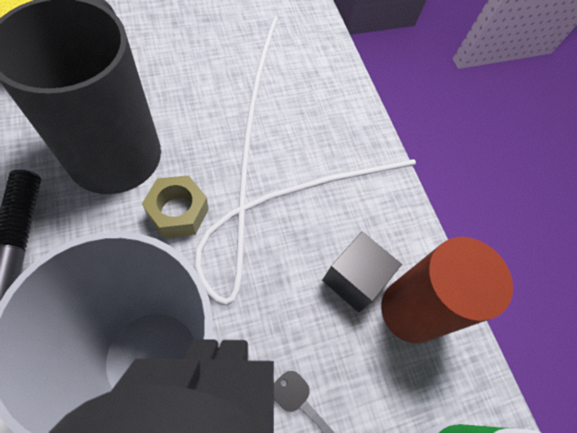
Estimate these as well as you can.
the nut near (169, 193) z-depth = 298 mm.
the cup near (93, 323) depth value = 230 mm.
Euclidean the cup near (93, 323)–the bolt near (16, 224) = 94 mm.
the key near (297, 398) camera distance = 256 mm.
